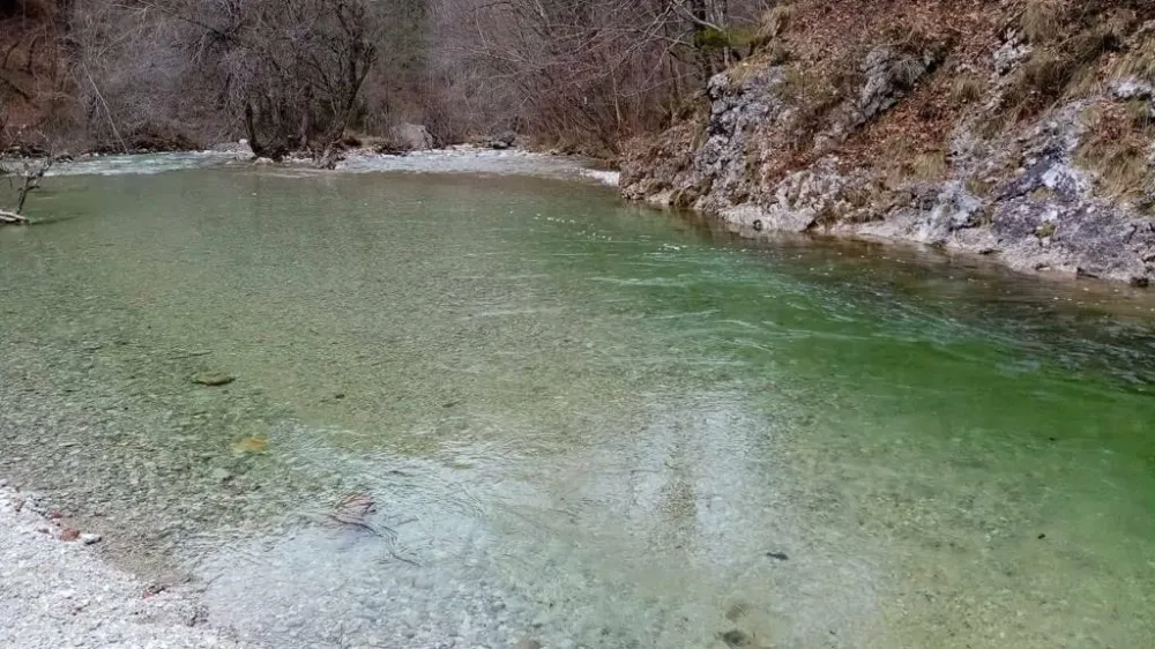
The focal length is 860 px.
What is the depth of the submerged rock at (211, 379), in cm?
511.3
